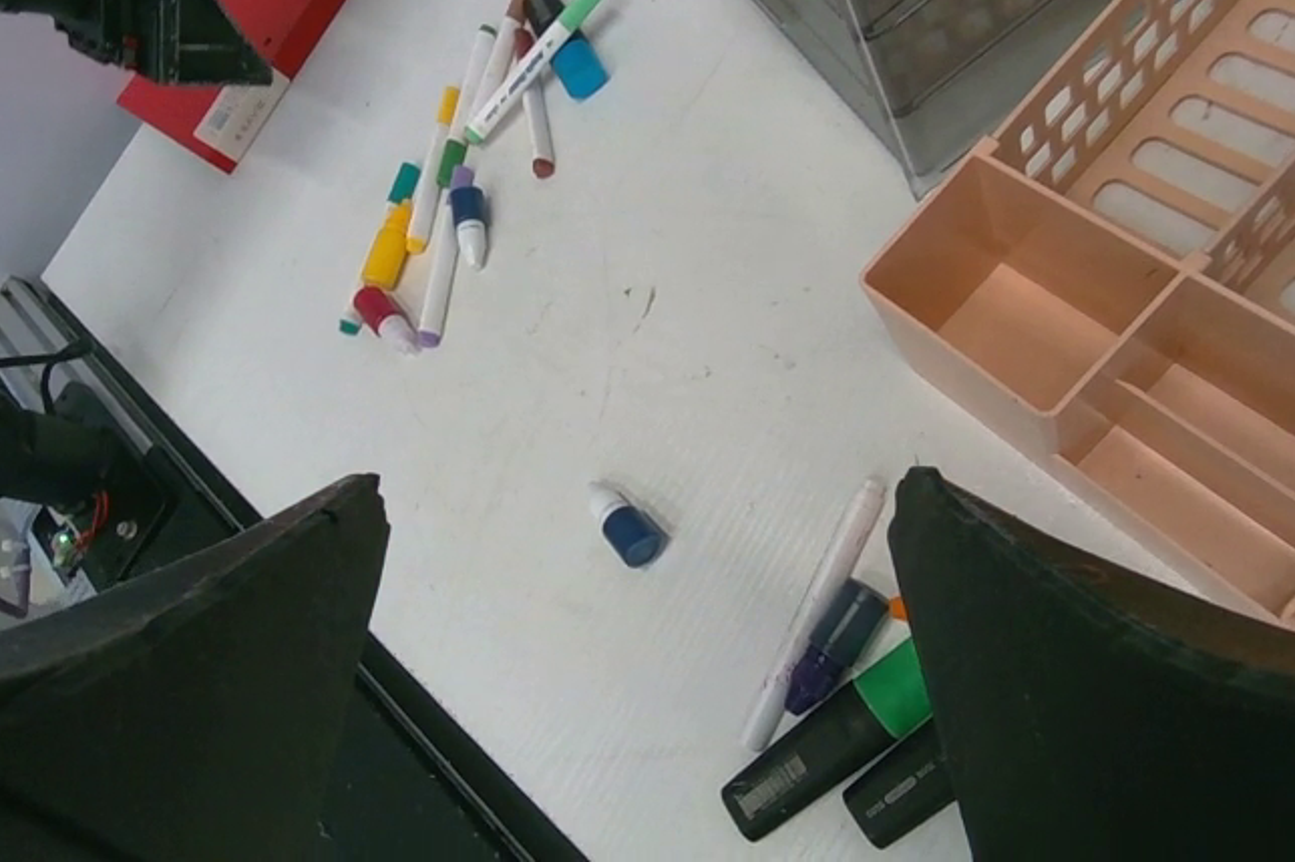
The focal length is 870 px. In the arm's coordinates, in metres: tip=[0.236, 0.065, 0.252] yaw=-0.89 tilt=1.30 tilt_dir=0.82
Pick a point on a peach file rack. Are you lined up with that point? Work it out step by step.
Peach file rack: at (1185, 280)
Going straight down, the gripper lands at: (916, 633)
Gap right in the picture ≈ 0.109 m
Gap up in the picture ≈ 0.090 m
Picture right, in the arm's axes = (cos(yaw), sin(yaw)) = (cos(-0.89), sin(-0.89)) = (0.629, -0.777)
Picture up, in the arm's axes = (-sin(yaw), cos(yaw)) = (0.777, 0.629)
Move = gap right × picture right + gap up × picture up = 0.109 × (0.629, -0.777) + 0.090 × (0.777, 0.629) = (0.138, -0.028) m
Goal = tip + move = (0.236, 0.065) + (0.138, -0.028) = (0.374, 0.037) m
Distance to move = √(0.138² + (-0.028)²) = 0.141 m
Lined up (within 0.02 m)? 0.141 ≥ 0.02, so no
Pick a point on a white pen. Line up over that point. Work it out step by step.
White pen: at (865, 505)
Going straight down, the gripper lands at: (916, 633)
Gap right in the picture ≈ -0.014 m
Gap up in the picture ≈ 0.054 m
Picture right, in the arm's axes = (cos(yaw), sin(yaw)) = (cos(-0.89), sin(-0.89)) = (0.629, -0.777)
Picture up, in the arm's axes = (-sin(yaw), cos(yaw)) = (0.777, 0.629)
Move = gap right × picture right + gap up × picture up = -0.014 × (0.629, -0.777) + 0.054 × (0.777, 0.629) = (0.033, 0.045) m
Goal = tip + move = (0.236, 0.065) + (0.033, 0.045) = (0.269, 0.110) m
Distance to move = √(0.033² + 0.045²) = 0.056 m
Lined up to begin with (within 0.02 m)? 0.056 ≥ 0.02, so no
